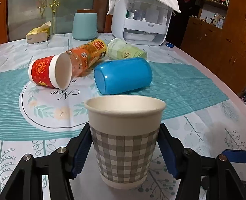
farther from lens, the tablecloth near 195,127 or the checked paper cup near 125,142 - the tablecloth
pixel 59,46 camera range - 394 mm
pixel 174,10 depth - 433 mm
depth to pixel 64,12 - 497 mm
